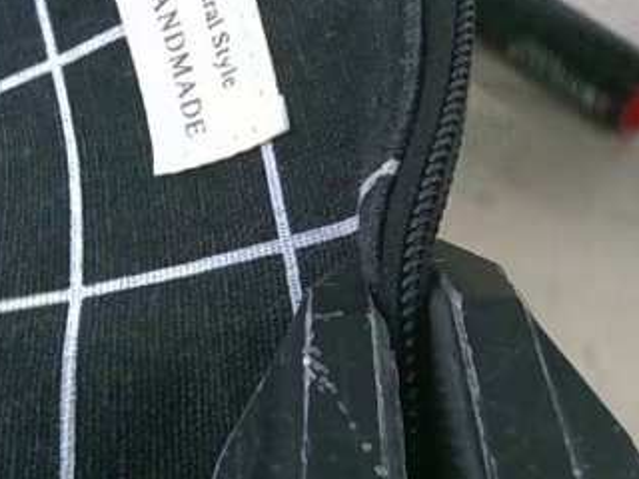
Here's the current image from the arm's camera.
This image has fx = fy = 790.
Of the surface at x=6, y=48 and the red marker @ x=564, y=62, the lower depth value goes to the surface at x=6, y=48.
Relative to the camera, the surface at x=94, y=52 sits at a depth of 5.4 inches.
The range from the camera to the surface at x=516, y=364 is 2.6 inches.
The vector from the red marker @ x=564, y=62 to the surface at x=172, y=234 has a length of 4.2 inches.
